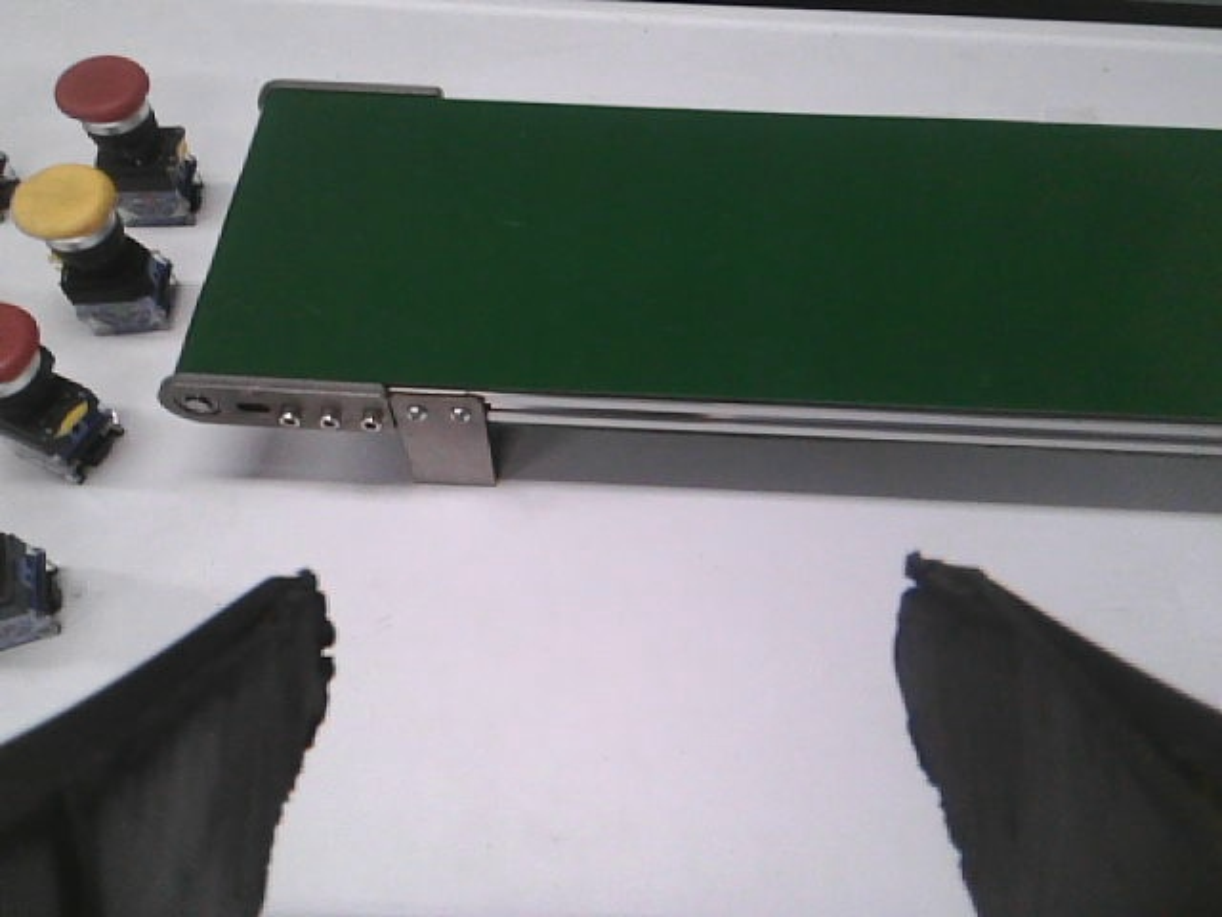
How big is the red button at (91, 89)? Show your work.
Real span: about 3.7 cm
Edge pixels: (56, 89), (147, 89)
Span in pixels = 147 - 56 = 91 px
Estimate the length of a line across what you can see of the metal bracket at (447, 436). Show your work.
Real span: about 3.3 cm
Edge pixels: (401, 436), (487, 436)
Span in pixels = 487 - 401 = 86 px
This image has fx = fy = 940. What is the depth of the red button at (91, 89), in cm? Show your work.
Distance from the camera = focal length * real span / span in pixels = 940 * 3.7 / 91 = 38.2 cm
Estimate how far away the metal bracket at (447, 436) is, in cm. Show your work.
Distance from the camera = focal length * real span / span in pixels = 940 * 3.3 / 86 = 36.1 cm
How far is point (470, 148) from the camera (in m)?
0.396
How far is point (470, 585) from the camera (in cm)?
37.0
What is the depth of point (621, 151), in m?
0.397
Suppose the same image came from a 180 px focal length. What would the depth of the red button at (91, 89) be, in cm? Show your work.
Distance from the camera = focal length * real span / span in pixels = 180 * 3.7 / 91 = 7.3 cm
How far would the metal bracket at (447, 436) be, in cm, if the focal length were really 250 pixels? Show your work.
Distance from the camera = focal length * real span / span in pixels = 250 * 3.3 / 86 = 9.6 cm
